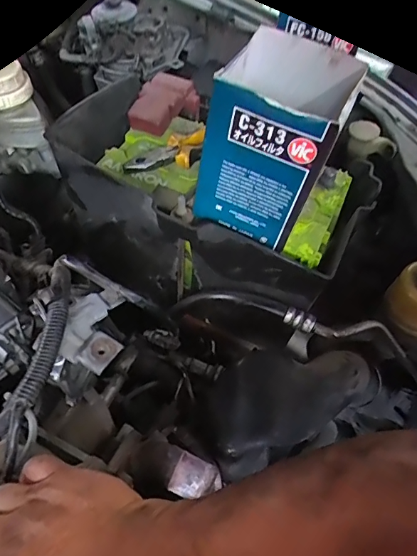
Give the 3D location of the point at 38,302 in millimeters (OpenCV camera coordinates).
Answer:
(-149, 21, 369)

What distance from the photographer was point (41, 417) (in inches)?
18.02

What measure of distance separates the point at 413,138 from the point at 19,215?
58.1 cm

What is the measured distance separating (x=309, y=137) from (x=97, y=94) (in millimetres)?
285

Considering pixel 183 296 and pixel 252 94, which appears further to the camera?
pixel 183 296

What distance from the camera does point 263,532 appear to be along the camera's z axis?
0.748 ft

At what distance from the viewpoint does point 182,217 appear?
45.5cm

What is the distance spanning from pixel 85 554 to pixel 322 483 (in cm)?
13.9

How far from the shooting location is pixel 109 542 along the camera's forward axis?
0.24 m

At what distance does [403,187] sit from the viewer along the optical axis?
0.59 meters

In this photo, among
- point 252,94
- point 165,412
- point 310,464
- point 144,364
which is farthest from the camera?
point 144,364

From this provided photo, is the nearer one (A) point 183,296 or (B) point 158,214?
(B) point 158,214

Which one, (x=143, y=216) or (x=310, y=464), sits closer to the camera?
(x=310, y=464)

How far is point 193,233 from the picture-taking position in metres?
0.44

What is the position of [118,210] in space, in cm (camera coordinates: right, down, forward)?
(-10.5, -7.9, 49.4)

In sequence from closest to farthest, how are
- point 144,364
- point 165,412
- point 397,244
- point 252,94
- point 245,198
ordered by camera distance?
point 252,94 < point 245,198 < point 165,412 < point 144,364 < point 397,244

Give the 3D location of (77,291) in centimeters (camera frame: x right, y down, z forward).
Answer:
(-14.4, 1.5, 46.7)

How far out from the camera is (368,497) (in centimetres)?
22.9

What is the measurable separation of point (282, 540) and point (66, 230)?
1.888 ft

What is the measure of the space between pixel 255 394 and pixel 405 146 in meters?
0.42

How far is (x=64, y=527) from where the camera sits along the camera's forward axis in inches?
9.53

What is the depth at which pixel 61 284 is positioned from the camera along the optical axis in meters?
0.39

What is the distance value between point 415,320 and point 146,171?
0.36m
